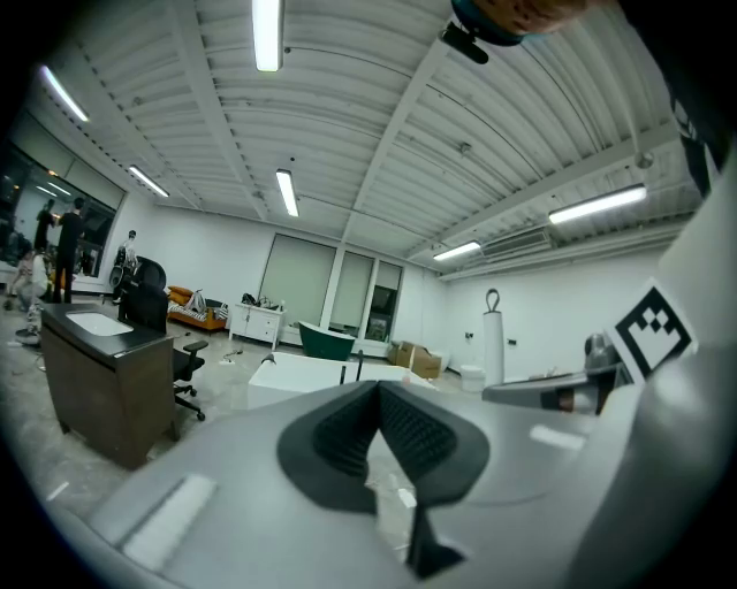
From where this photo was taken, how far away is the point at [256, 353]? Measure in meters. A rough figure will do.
The camera is 2.5 m from the point at [256, 353].

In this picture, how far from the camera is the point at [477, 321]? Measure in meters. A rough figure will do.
Estimated at 3.5 m.

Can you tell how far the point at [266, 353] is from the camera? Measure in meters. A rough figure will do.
That's 2.7 m.

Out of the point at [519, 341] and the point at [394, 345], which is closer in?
Closer: the point at [519, 341]

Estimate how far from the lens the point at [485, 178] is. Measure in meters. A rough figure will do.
1.5 m, roughly.

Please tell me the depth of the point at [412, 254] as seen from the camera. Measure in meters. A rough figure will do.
Depth: 3.8 m.

